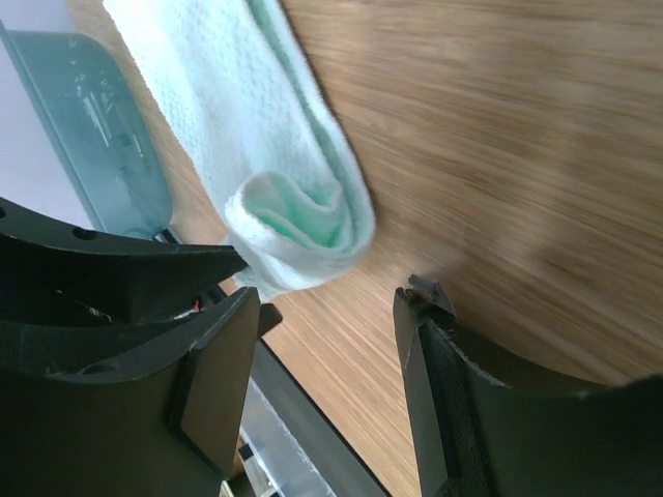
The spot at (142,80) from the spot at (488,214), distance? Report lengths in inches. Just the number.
13.2
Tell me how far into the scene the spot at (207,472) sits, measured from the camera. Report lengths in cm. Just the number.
9.3
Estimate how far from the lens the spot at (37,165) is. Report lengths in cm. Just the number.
61.3
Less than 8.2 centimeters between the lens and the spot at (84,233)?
No
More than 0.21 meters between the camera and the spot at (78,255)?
No
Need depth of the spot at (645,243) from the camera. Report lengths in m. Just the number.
0.076
